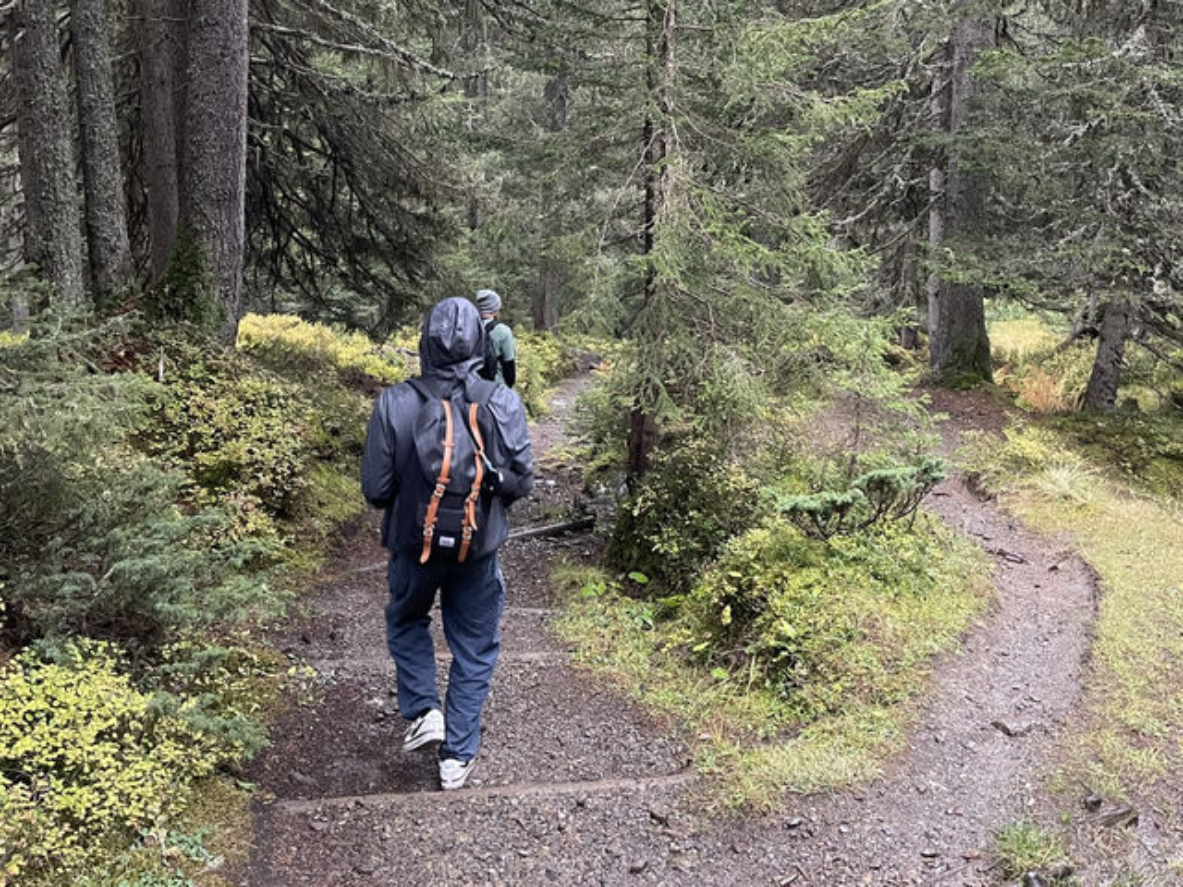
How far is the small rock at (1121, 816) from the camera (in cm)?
385.2
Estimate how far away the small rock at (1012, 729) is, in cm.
458.6
